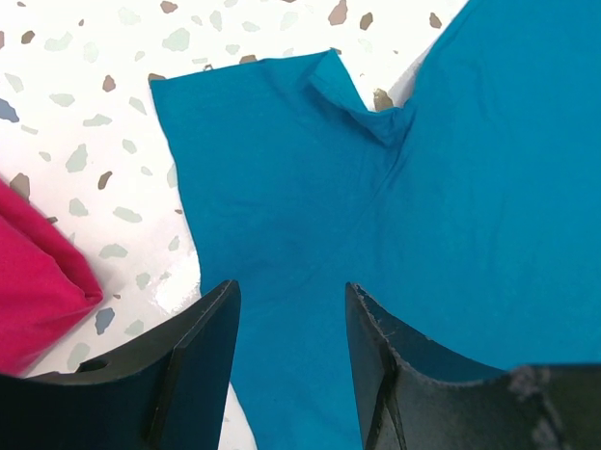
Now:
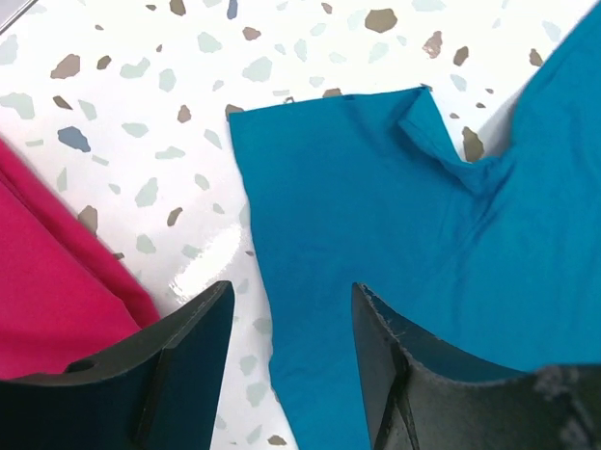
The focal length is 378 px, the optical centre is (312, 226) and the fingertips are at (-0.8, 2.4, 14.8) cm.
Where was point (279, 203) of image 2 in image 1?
[204, 162]
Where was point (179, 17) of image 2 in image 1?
out of view
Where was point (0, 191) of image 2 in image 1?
out of view
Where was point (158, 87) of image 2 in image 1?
[82, 58]
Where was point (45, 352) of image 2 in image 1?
out of view
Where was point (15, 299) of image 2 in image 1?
out of view
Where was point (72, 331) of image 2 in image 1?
[4, 288]
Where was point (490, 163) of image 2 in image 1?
[394, 111]
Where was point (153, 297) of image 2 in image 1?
[88, 257]
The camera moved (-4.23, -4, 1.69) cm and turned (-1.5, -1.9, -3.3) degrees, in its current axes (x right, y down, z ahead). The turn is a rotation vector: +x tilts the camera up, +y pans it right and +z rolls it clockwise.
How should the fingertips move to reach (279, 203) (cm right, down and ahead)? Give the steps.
Same point in image 1: (204, 162)
Lens distortion: small
Without the rotation = (204, 162) rotated by (1.5, 1.9, 3.3) degrees = (221, 147)
Shift in x = 221 - 279 = -58 px
Pixels from centre = 221 - 312 = -91 px
Depth = (focal length × move right - pixels from centre × move ahead) / shift = (378 × (-4.23) - (-91) × 1.69) / (-58) = (-1598.94 - (-153.79)) / (-58) = -1445.15 / (-58) = 24.9 cm
Right of the camera = (x - centre x) × depth / focal length = (279 - 312) × 24.9 / 378 = -2.2 cm
Down from the camera = (y - centre y) × depth / focal length = (203 - 226) × 24.9 / 378 = -1.5 cm
Offset = (right, down, depth) - fingertips = (-2.2, -1.5, 24.9) - (-0.8, 2.4, 14.8) = (-1.4, -3.9, 10.1) cm
Between the fingers? no
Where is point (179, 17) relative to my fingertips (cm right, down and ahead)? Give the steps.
Same point in image 1: out of view, so can't triangulate
Depth ≈ 23.3 cm
Right of the camera ≈ -8.3 cm
Down from the camera ≈ -13.1 cm
Offset = (right, down, depth) - fingertips = (-8.3, -13.1, 23.3) - (-0.8, 2.4, 14.8) = (-7.5, -15.5, 8.5) cm
Between the fingers? no
